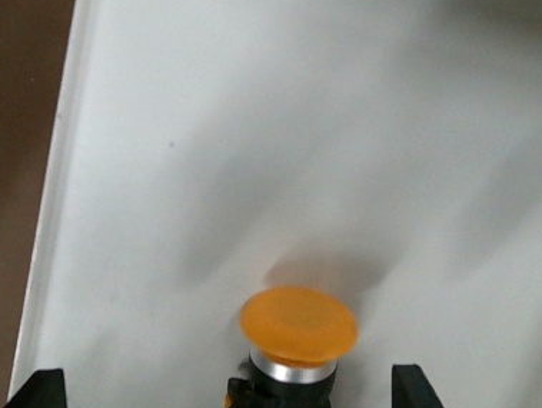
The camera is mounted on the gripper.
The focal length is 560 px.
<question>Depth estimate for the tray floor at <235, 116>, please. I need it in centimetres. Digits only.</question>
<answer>18.7</answer>
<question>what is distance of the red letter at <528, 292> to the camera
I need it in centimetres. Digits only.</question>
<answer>no red letter in view</answer>
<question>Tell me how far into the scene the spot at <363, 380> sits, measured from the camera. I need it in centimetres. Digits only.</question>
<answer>21.6</answer>
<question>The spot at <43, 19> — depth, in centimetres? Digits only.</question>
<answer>37.5</answer>
